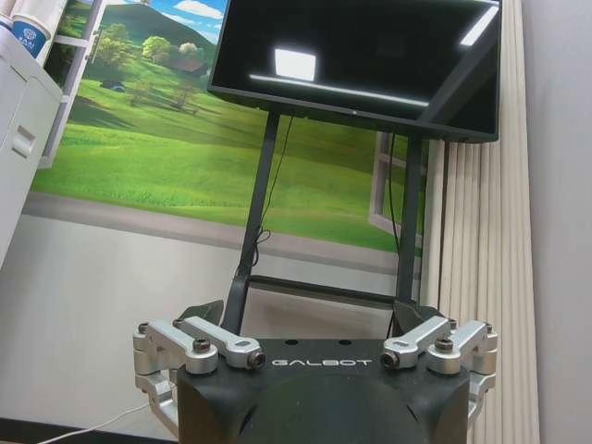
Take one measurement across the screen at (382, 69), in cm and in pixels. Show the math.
Real span ≈ 93.7 cm
Edges: (213, 67), (498, 71)
Apparent span = √((498 − 213)² + (71 − 67)²) = 285 px
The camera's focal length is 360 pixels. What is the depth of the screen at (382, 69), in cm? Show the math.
Distance = focal length × real span / apparent span = 360 × 93.7 / 285 = 118.4 cm
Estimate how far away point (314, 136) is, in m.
1.366
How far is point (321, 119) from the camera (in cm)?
119.7
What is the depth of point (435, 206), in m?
1.221
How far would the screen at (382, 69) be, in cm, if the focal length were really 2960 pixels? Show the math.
Distance = focal length × real span / apparent span = 2960 × 93.7 / 285 = 973.2 cm
